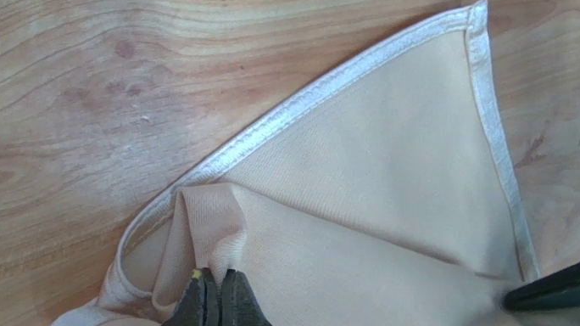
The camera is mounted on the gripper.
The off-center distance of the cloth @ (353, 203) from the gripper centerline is five centimetres to the right.
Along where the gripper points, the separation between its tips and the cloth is five centimetres.
